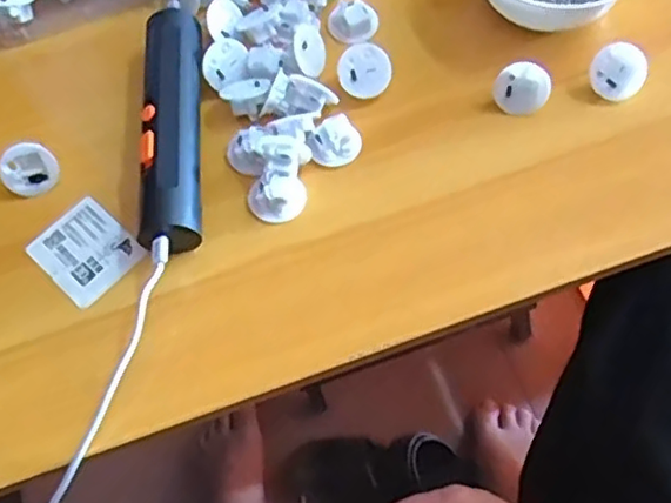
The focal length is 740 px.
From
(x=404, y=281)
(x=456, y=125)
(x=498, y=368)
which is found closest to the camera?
(x=404, y=281)

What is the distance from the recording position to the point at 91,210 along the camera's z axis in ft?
1.48

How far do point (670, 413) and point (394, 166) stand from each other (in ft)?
0.73

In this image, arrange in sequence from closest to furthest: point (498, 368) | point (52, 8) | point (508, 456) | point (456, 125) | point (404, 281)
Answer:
point (404, 281)
point (456, 125)
point (52, 8)
point (508, 456)
point (498, 368)

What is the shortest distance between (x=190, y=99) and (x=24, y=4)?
0.473ft

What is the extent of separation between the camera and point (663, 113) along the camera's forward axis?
0.46 meters

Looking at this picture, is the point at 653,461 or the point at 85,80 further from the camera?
the point at 85,80

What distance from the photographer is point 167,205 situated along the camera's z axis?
0.41m

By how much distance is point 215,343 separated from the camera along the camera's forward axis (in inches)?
16.21

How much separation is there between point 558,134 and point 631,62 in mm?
60

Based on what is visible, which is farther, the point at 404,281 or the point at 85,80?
the point at 85,80

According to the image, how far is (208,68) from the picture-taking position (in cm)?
46.6

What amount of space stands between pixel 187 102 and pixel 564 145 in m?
0.23

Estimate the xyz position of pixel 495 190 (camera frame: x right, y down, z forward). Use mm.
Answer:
(95, -36, 436)

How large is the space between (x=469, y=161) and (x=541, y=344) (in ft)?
1.55

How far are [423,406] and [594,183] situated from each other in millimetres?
465

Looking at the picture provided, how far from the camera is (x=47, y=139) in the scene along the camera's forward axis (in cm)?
50.1

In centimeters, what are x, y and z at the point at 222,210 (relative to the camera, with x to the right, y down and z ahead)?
(-6.8, -2.4, 44.6)

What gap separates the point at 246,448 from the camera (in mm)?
800

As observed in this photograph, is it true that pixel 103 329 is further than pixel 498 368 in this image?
No

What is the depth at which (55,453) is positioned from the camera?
0.39 meters

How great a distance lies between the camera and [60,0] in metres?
0.51

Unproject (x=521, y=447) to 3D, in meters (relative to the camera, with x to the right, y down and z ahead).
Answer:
(0.200, 0.210, 0.792)
